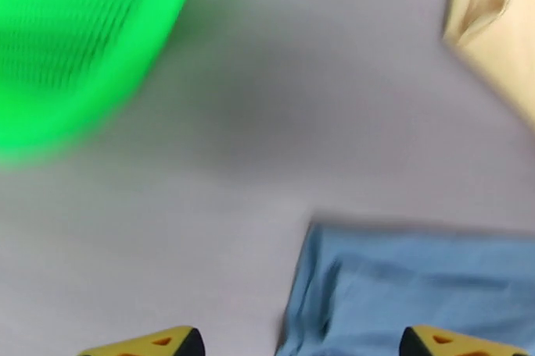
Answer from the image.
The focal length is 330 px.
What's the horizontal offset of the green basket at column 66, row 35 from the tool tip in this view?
left 0.152 m

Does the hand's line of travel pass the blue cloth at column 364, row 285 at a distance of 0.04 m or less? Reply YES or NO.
NO

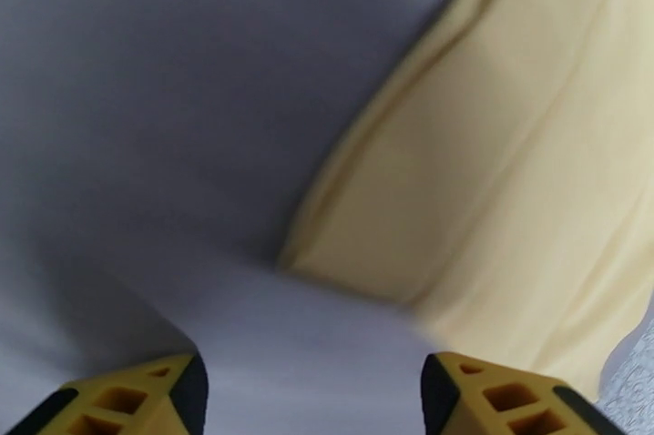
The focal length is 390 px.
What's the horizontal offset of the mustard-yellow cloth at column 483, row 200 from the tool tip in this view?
right 0.052 m

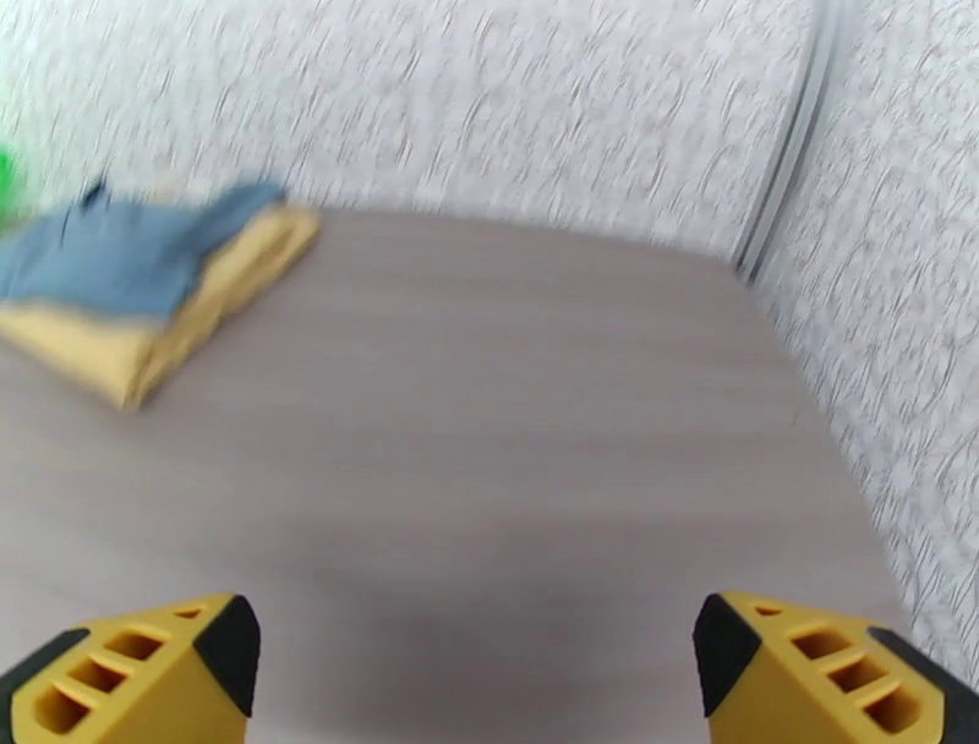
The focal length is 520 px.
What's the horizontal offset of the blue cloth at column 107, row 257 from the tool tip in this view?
left 0.231 m

